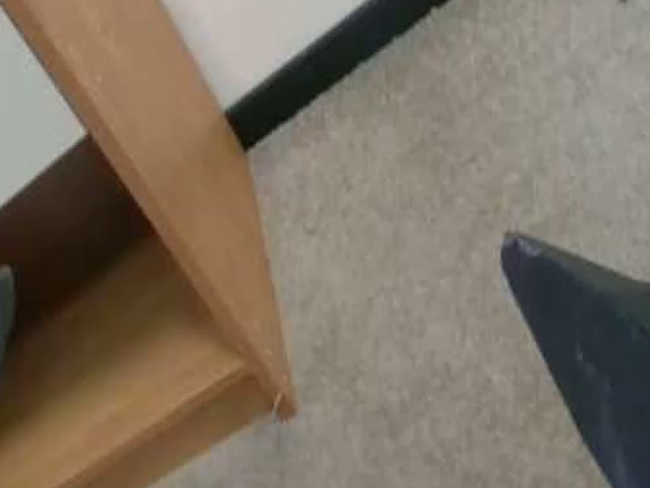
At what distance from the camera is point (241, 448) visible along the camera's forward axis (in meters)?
0.604

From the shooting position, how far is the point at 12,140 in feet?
1.316

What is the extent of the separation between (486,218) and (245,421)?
0.892 feet

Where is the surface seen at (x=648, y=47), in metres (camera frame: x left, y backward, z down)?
(-0.304, -0.657, -0.142)

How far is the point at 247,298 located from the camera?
1.942 feet

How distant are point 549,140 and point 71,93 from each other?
45.4 centimetres

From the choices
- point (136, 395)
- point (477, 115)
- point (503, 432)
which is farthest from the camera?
point (477, 115)

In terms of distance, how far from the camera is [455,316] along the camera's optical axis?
58.4 cm

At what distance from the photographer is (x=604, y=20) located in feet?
2.296

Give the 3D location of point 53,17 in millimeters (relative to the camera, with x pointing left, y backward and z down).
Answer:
(181, -396, -114)

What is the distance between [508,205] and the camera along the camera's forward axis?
0.629 metres

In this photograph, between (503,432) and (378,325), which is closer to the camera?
(503,432)

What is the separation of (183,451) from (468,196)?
0.339 m

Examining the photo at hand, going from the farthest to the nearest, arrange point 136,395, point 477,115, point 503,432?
point 477,115 > point 136,395 > point 503,432

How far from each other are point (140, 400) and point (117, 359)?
0.203 feet

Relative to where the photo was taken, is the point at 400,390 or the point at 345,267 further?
the point at 345,267

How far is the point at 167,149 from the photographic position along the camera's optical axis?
0.530 metres

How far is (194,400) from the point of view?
0.580m

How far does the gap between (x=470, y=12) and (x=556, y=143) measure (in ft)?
0.678

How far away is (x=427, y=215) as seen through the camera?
0.661 meters

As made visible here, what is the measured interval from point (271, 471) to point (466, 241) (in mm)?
243

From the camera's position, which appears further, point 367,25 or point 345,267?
point 367,25

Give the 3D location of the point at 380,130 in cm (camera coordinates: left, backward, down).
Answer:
(-6.1, -75.2, -10.0)
